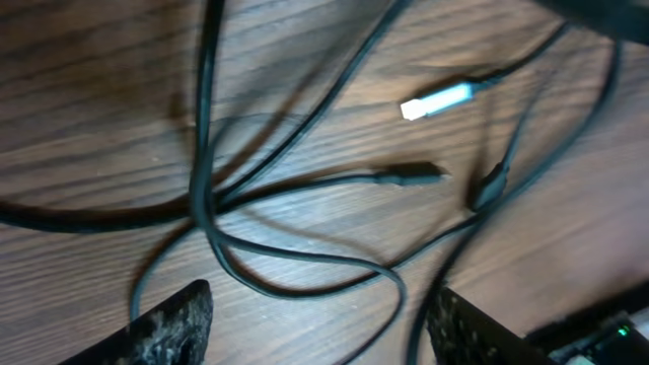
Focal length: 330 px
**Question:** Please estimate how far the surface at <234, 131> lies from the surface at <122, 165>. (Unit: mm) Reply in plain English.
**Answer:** The surface at <234, 131> and the surface at <122, 165> sit about 41 millimeters from each other.

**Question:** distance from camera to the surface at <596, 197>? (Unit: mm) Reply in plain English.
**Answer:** In camera coordinates, the surface at <596, 197> has a depth of 253 millimeters.

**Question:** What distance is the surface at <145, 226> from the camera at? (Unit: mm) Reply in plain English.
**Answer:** The surface at <145, 226> is at a depth of 132 millimeters.

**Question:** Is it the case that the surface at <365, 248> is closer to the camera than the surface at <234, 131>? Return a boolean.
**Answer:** false

